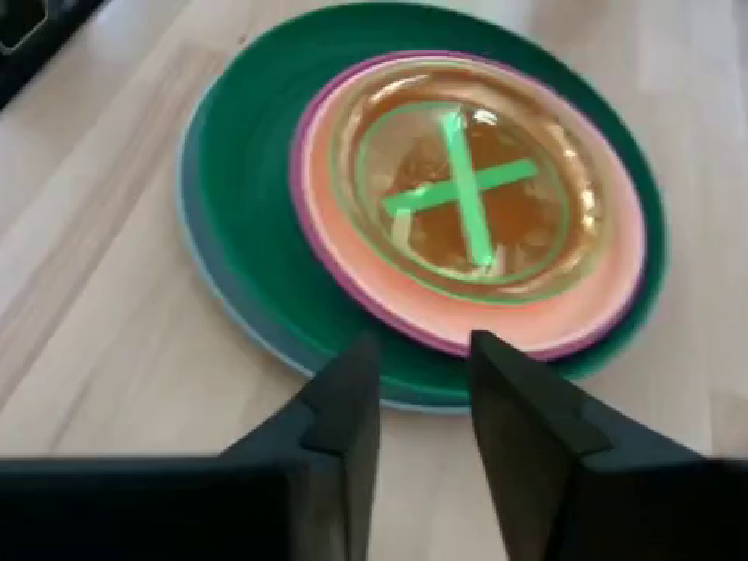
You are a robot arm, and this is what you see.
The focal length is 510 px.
[request] Judging by the image, which way, down or up, should the dark green plate seen at (240,148) go to reach the light blue plate seen at (204,257)?
[reply] down
[request] Which is it in the photo: is the peach plate seen at (342,257) to the left or to the right of the lime green plate seen at (466,195)?
[reply] left
[request] The dark green plate seen at (240,148) stays put; if you carried the translucent orange plate seen at (568,179) there, would you move it right or left across the image?
[reply] left
[request] Could you check if the light blue plate seen at (204,257) is to the left or right of the lime green plate seen at (466,195) in this image?
[reply] left
[request] Looking at this image, if the gripper moves 10 cm forward, will the fingertips travel beyond the lime green plate seen at (466,195)? Write 1 for yes and 0 for no.
[reply] 0
